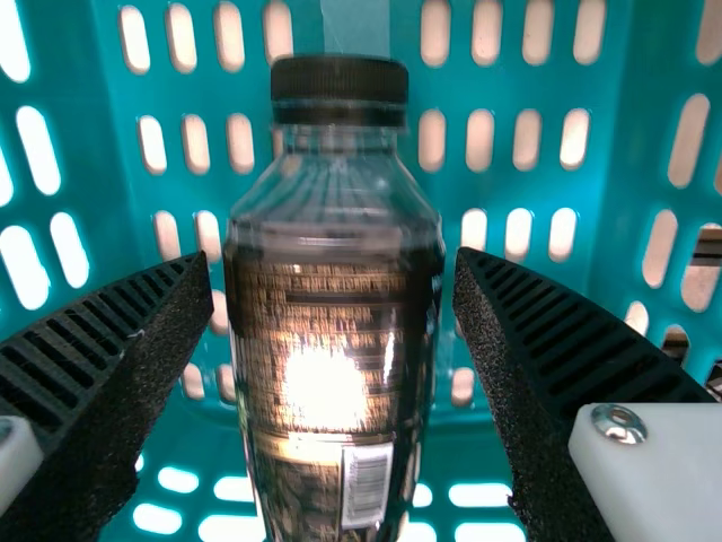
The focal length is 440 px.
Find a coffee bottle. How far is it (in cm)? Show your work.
Location: (327, 328)
Edges: (227, 298), (439, 298)
Apparent size = 439 - 227 = 212 px
Physical size ≈ 6.1 cm
Depth = focal length * physical size / apparent size = 440 * 6.1 / 212 = 12.7 cm
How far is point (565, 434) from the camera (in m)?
0.072
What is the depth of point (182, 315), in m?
0.117
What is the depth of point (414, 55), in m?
0.159
